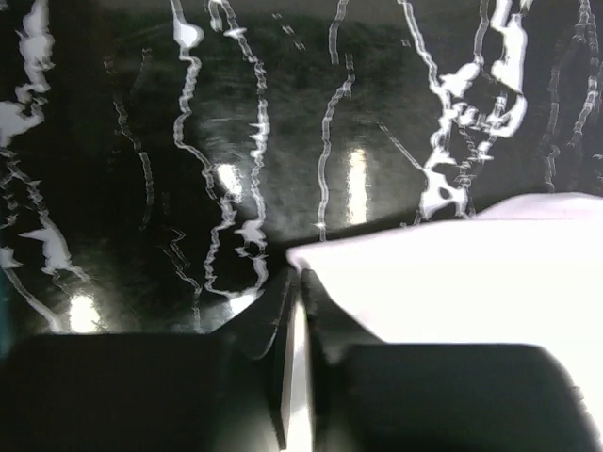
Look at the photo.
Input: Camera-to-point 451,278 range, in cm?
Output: roughly 17.6 cm
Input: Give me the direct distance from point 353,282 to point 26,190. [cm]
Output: roughly 12.3 cm
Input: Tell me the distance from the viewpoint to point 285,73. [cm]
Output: roughly 12.8 cm
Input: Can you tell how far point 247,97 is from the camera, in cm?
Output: roughly 12.5 cm
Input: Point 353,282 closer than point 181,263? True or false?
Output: false
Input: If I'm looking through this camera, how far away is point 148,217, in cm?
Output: roughly 12.5 cm
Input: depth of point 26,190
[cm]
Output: roughly 10.9 cm
